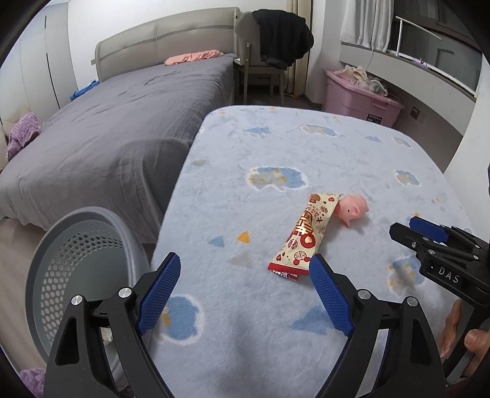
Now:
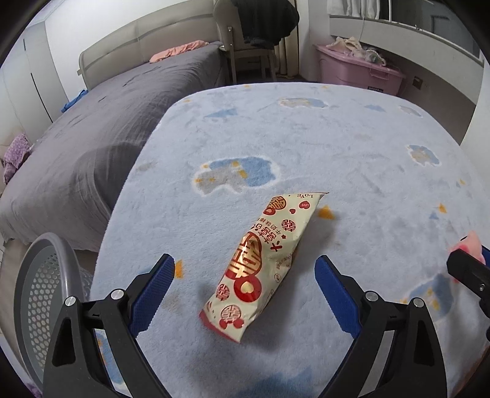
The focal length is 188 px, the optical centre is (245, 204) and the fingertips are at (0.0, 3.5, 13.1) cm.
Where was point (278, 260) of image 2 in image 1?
[319, 229]
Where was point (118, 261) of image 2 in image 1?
[187, 232]
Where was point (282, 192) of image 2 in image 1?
[313, 192]
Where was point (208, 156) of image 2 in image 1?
[255, 163]
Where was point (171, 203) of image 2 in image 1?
[232, 192]
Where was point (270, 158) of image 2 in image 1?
[300, 170]
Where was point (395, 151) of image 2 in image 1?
[385, 174]
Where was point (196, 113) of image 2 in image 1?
[235, 125]
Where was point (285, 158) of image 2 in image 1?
[310, 171]
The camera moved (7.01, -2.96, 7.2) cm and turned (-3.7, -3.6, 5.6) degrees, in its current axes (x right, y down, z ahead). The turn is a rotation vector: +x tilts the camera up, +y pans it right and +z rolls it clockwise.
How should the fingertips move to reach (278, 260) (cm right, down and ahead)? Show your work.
Same point in image 1: (319, 229)
Lens distortion: too large to triangulate
Depth ≈ 10.7 cm
Right of the camera ≈ 2.0 cm
Down from the camera ≈ 3.3 cm
From the fingertips = (right, down, depth) - fingertips = (2.0, 3.3, 10.7) - (0.0, 3.5, 13.1) = (2.0, -0.2, -2.4) cm
Would closing now pinch that exact spot? yes
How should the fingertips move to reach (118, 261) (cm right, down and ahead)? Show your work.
Same point in image 1: (187, 232)
Lens distortion: too large to triangulate
Depth ≈ 14.4 cm
Right of the camera ≈ -12.1 cm
Down from the camera ≈ 5.4 cm
From the fingertips = (right, down, depth) - fingertips = (-12.1, 5.4, 14.4) - (0.0, 3.5, 13.1) = (-12.1, 1.9, 1.3) cm
Would closing now pinch that exact spot? no
